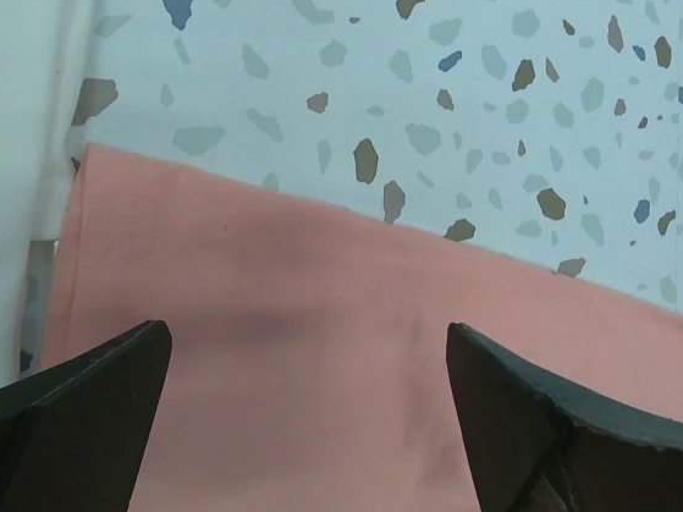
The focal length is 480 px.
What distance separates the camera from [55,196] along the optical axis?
16.4 centimetres

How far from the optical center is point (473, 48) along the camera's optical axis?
242 mm

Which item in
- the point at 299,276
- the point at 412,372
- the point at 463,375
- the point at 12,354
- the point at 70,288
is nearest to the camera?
the point at 463,375

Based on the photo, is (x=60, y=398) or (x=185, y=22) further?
(x=185, y=22)

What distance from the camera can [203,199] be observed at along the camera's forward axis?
7.66 inches

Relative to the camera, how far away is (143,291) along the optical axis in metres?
0.187

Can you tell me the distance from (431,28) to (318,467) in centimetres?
21.5

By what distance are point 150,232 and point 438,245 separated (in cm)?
13.2

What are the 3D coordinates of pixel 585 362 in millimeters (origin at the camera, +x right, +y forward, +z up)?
(140, 273, -61)

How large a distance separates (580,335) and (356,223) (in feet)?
0.498

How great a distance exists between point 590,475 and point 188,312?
6.25 inches

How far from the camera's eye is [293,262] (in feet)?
0.685

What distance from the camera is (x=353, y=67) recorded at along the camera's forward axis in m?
0.218

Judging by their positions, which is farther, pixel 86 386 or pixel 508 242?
pixel 508 242

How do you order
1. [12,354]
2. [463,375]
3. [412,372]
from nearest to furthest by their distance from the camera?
[463,375], [12,354], [412,372]

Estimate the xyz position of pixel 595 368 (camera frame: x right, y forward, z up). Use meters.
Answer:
(0.147, 0.276, -0.065)

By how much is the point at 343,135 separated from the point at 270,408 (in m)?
0.126

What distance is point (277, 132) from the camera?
0.205 m

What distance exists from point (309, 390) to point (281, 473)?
0.038m

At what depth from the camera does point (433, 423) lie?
236 mm

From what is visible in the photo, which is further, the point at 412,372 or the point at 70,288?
the point at 412,372

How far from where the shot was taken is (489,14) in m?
0.245

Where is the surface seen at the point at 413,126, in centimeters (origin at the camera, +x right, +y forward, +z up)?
(3.5, 23.0, 6.2)
